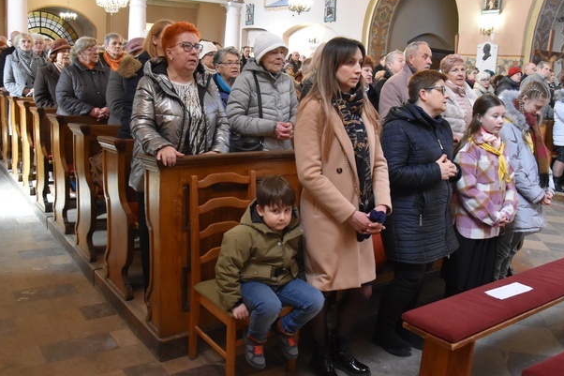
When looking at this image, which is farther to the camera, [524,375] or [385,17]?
[385,17]

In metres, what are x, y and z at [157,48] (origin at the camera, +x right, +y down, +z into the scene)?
(-0.70, -0.79, 3.25)

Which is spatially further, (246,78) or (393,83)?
(393,83)

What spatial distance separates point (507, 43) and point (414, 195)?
958 cm

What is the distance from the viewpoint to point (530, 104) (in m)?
3.60

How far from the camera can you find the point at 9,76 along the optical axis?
243 inches

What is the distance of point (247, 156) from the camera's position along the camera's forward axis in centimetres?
276

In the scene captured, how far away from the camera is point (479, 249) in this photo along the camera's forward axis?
10.7ft

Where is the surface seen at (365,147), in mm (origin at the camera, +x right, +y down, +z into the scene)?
(353, -170, 2468)

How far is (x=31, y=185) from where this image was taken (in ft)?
17.6

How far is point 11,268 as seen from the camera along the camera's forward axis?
368cm

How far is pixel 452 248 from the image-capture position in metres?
2.94

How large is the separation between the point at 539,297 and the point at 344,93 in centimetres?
129

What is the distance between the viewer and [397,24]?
1450cm

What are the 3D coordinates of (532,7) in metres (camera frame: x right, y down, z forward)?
(4.50, -3.25, 10.65)

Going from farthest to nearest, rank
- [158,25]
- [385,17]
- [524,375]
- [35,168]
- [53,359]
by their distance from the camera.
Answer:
[385,17], [35,168], [158,25], [53,359], [524,375]

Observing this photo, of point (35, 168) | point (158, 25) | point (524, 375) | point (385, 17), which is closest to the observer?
point (524, 375)

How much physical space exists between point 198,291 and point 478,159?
5.48 feet

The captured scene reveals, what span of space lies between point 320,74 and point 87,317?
180 cm

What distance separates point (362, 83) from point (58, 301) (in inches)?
81.9

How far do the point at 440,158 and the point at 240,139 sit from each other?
1.09m

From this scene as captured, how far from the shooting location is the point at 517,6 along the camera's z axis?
10.9 meters

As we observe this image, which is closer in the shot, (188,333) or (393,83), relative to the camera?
(188,333)
